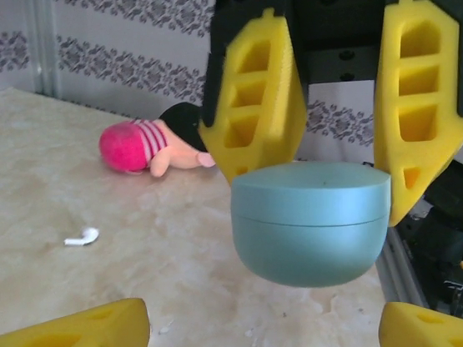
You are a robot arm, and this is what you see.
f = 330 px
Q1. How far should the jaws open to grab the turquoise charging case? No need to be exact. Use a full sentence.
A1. The physical width of the turquoise charging case comes out to 4 cm.

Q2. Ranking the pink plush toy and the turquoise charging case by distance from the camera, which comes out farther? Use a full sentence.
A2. Of the pink plush toy and the turquoise charging case, the one farther from the camera is the pink plush toy.

